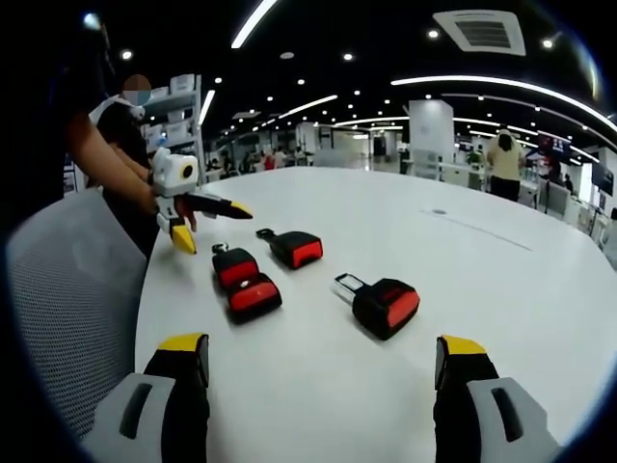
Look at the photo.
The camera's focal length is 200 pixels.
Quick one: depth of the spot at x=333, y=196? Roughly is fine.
The spot at x=333, y=196 sits about 62 cm away.
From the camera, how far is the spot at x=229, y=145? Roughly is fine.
Roughly 553 cm from the viewpoint.
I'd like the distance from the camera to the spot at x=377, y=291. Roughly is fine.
That's 17 cm.
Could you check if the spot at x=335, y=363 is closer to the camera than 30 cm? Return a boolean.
true
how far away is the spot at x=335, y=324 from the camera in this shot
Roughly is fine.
18 cm, roughly.
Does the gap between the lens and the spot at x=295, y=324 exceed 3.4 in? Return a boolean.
true
